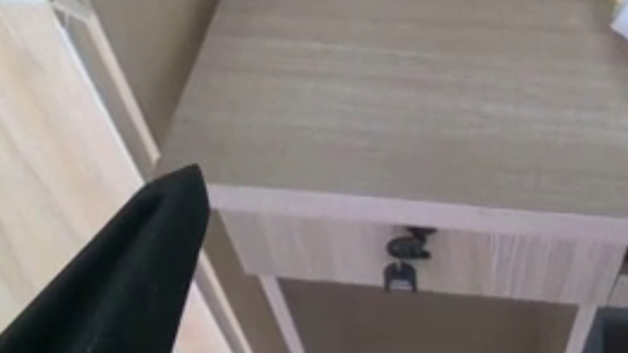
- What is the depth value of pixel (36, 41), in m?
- Around 0.487 metres.
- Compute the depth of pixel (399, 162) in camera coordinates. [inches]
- I'd say 19.4 inches.
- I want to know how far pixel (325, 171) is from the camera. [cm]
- I'd estimate 49.4 centimetres.
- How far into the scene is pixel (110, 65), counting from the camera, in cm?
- That's 51.5 centimetres.
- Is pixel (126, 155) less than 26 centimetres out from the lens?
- no
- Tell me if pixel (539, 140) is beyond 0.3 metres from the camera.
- yes
